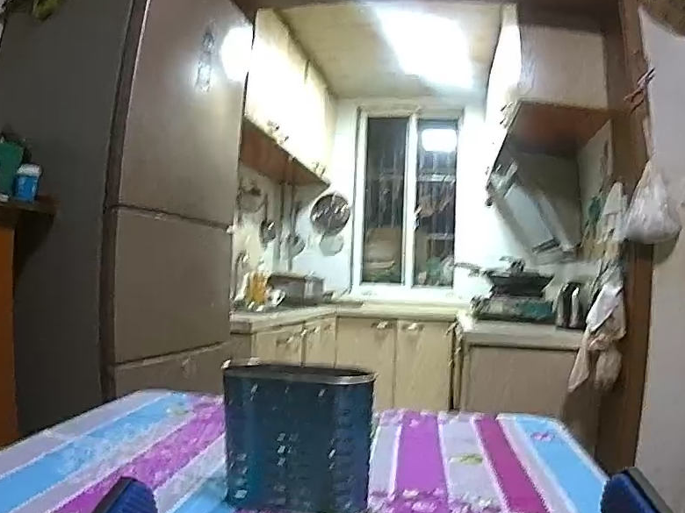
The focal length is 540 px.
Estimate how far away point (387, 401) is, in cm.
347.2
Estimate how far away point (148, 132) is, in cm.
110.8
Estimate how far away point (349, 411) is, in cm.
48.8
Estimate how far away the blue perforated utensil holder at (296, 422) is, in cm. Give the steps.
True size: about 14.0 cm
Edges: (225, 435), (369, 443)
Size in the image = sqrt((369 - 225)^2 + (443 - 435)^2) = 144 px
Depth = focal length * true size / size in the image = 540 * 14.0 / 144 = 52.5 cm
